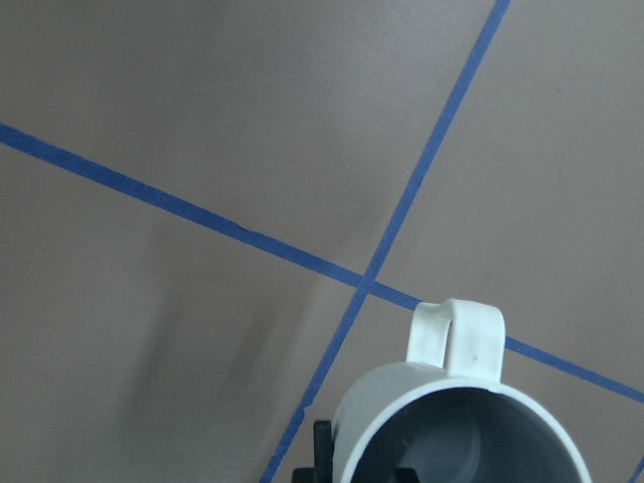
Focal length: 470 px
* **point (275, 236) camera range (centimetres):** 30.3
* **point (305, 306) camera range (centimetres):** 32.2
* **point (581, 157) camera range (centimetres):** 35.7
